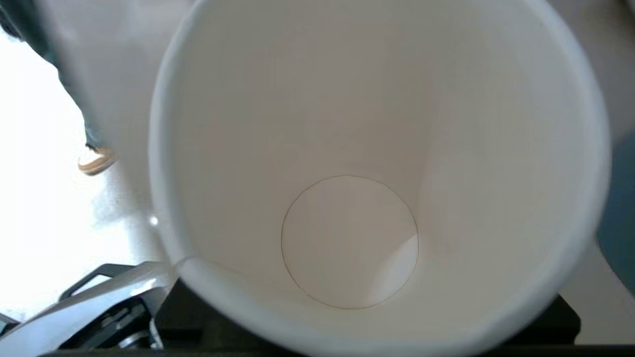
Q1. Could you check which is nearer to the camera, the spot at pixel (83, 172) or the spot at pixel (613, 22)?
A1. The spot at pixel (613, 22).

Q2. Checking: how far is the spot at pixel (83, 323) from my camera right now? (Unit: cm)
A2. About 89.9 centimetres.

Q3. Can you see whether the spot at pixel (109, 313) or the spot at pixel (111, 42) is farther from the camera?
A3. The spot at pixel (109, 313).

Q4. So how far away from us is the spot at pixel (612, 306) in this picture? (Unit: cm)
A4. About 15.4 centimetres.

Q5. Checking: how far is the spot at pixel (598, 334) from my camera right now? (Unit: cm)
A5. About 15.1 centimetres.

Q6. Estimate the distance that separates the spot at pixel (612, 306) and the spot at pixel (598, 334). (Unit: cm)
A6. About 1.5 centimetres.

